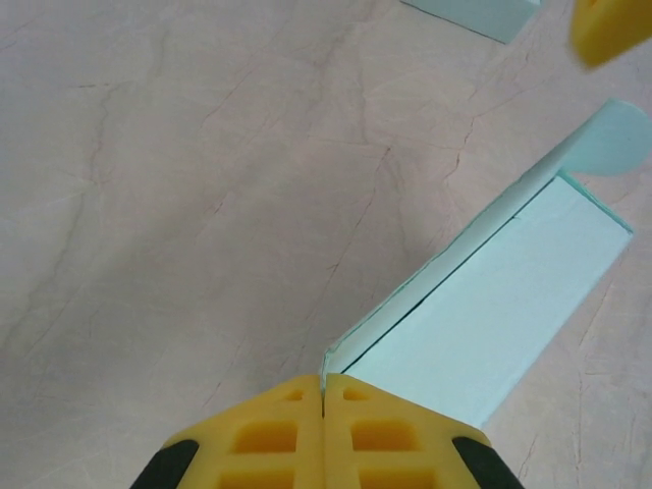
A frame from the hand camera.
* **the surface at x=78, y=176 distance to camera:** 23.1 cm
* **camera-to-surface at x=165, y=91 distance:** 26.1 cm
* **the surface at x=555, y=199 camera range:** 16.6 cm
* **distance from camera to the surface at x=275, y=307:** 23.2 cm
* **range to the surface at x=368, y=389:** 8.1 cm
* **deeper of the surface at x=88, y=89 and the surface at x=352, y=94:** The surface at x=352, y=94
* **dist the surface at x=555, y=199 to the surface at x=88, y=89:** 27.1 cm
